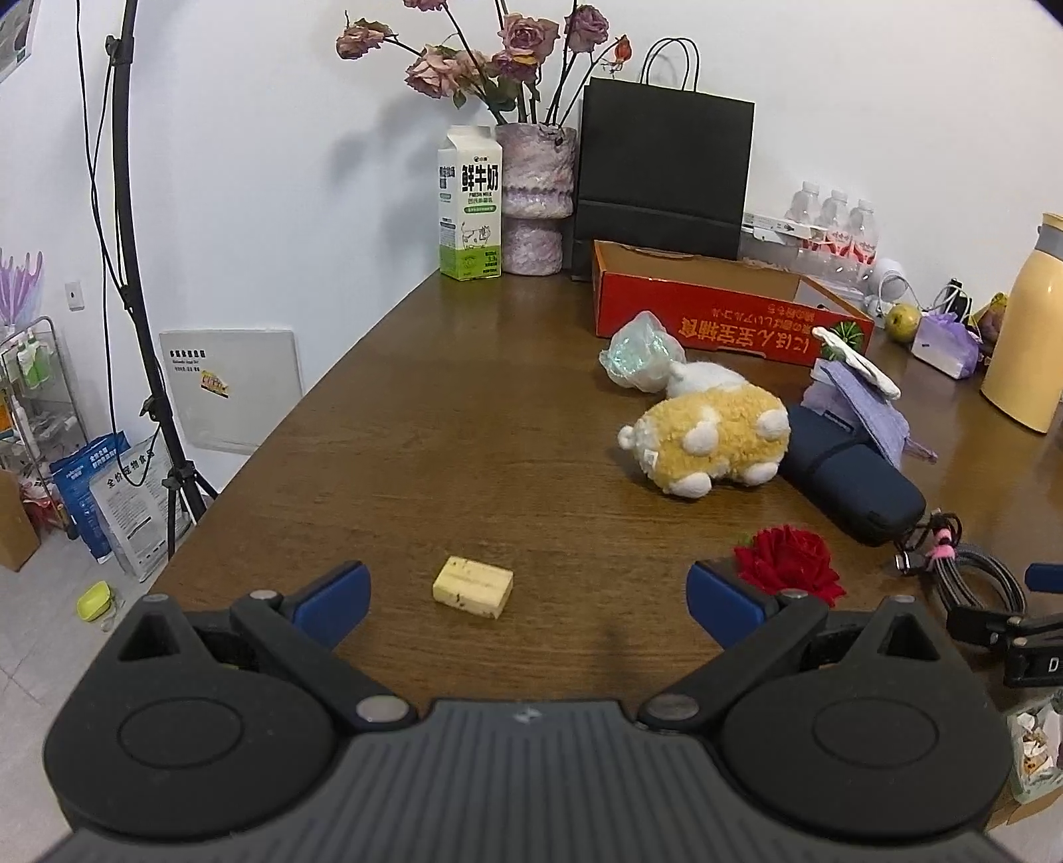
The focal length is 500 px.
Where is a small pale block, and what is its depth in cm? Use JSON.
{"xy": [478, 588], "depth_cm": 21.1}
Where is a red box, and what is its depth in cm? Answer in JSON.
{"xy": [714, 304], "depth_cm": 47.7}
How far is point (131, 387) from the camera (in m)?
1.04
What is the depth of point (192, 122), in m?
0.70
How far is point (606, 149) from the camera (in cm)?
63.5
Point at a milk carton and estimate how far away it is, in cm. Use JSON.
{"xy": [470, 156], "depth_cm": 60.7}
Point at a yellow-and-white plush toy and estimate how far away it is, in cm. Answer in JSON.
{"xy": [695, 439], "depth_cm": 26.5}
